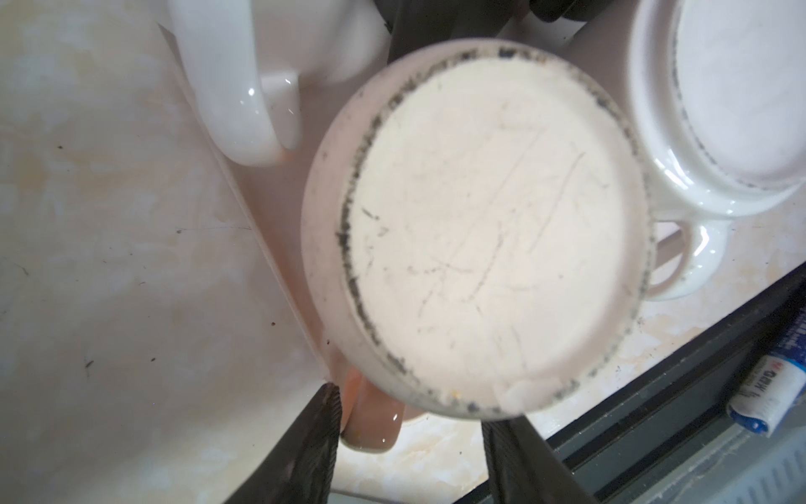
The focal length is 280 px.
Question: Hooking the white mug @ (x=701, y=67) and towing it rightward across the picture would take it which way, toward the centre or away from the centre?
Answer: away from the centre

Question: Picture a shutter sliding up over the image from the bottom. Which gets covered first: the handle @ (x=706, y=235) or the white mug @ (x=701, y=67)?
Answer: the handle

